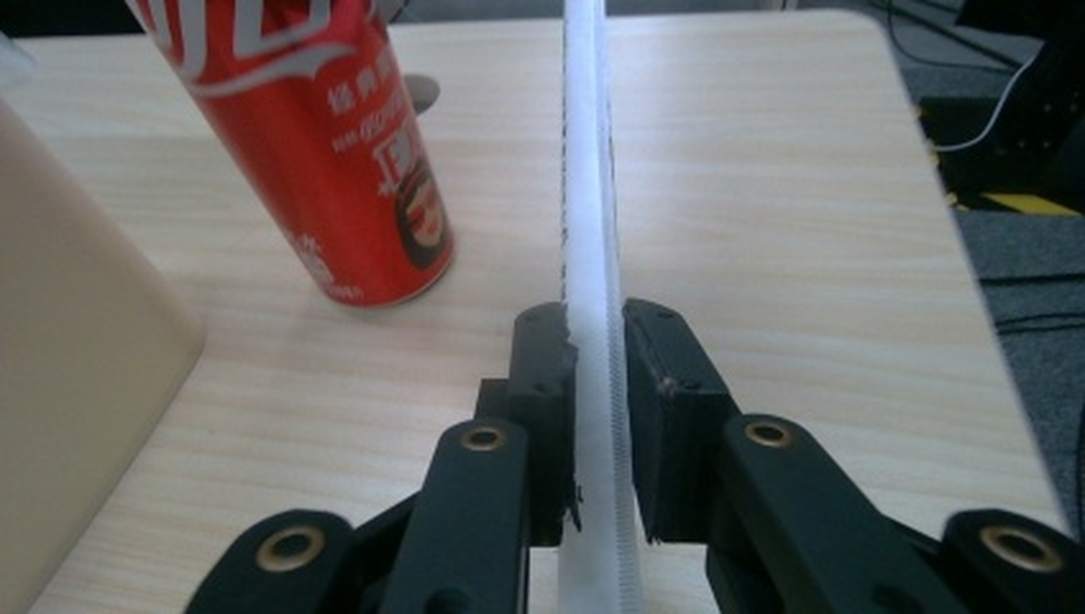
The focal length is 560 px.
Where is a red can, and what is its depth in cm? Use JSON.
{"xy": [285, 62], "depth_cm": 13.2}
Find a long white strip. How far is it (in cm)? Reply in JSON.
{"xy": [597, 564], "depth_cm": 7.7}
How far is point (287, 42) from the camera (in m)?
0.129
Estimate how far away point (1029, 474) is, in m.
0.148
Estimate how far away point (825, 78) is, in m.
0.266
